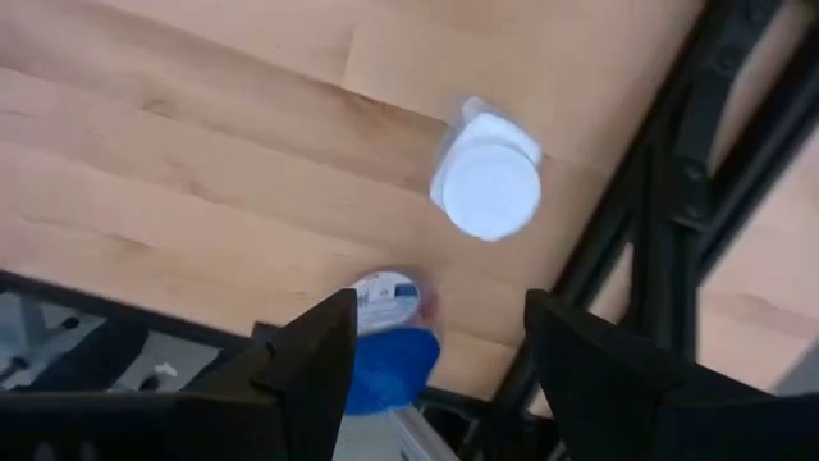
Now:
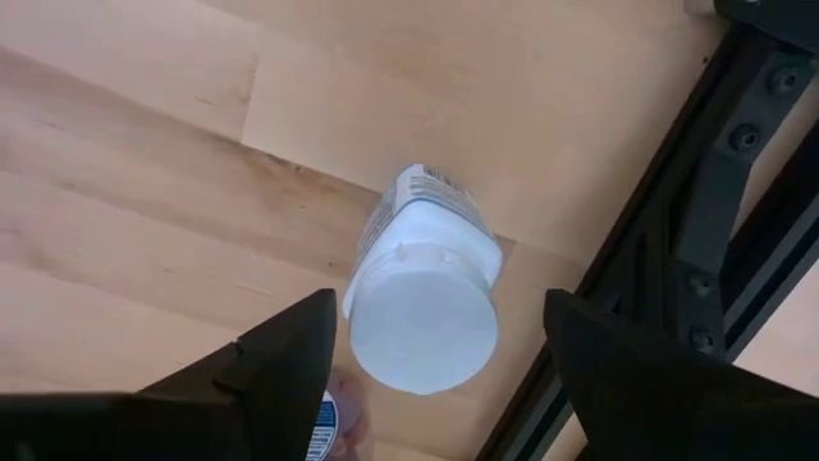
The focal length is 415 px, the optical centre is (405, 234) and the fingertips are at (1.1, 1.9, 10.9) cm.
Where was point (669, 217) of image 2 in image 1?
[670, 123]
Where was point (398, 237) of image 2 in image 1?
[471, 134]
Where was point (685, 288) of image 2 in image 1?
[681, 175]
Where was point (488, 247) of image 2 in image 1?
[531, 140]
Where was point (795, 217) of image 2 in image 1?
[771, 130]
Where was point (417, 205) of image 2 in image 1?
[482, 115]
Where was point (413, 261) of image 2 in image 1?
[484, 146]
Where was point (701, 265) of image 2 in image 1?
[694, 157]
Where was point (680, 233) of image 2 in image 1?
[677, 134]
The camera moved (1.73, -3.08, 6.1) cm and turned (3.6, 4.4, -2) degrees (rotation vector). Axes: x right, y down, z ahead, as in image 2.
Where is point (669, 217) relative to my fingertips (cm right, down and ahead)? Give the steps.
Same point in image 1: (670, 123)
Lens distortion: small
Corrected for the turn = (670, 123) rotated by (-3.6, -4.4, 2) degrees = (627, 163)
Disparity in y = 163 − 217 = -54 px
Pixels from centre = 163 − 234 = -71 px
Depth = (focal length × move down − pixels from centre × move ahead) / disparity = (415 × (-3.08) − (-71) × 6.1) / (-54) = (-1278.2 − (-433.1)) / (-54) = -845.1 / (-54) = 15.7 cm
Right of the camera = (x − centre x) × depth / focal length = (669 − 405) × 15.7 / 415 = 10.0 cm
Down from the camera = (y − centre y) × depth / focal length = (217 − 234) × 15.7 / 415 = -0.6 cm
Offset = (right, down, depth) − fingertips = (10.0, -0.6, 15.7) − (1.1, 1.9, 10.9) = (8.9, -2.5, 4.8) cm
Would closing now pinch that exact spot? no
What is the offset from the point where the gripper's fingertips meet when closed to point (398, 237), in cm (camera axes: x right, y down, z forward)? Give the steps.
Same point in image 1: (471, 134)
Lens distortion: small
Corrected for the turn = (471, 134) rotated by (-3.6, -4.4, 2) degrees = (441, 164)
Disparity in y = 164 − 237 = -73 px
Pixels from centre = 164 − 234 = -70 px
Depth = (focal length × move down − pixels from centre × move ahead) / disparity = (415 × (-3.08) − (-70) × 6.1) / (-73) = (-1278.2 − (-427)) / (-73) = -851.2 / (-73) = 11.7 cm
Right of the camera = (x − centre x) × depth / focal length = (398 − 405) × 11.7 / 415 = -0.2 cm
Down from the camera = (y − centre y) × depth / focal length = (237 − 234) × 11.7 / 415 = 0.1 cm
Offset = (right, down, depth) − fingertips = (-0.2, 0.1, 11.7) − (1.1, 1.9, 10.9) = (-1.3, -1.8, 0.8) cm
Would closing now pinch that exact spot? maybe
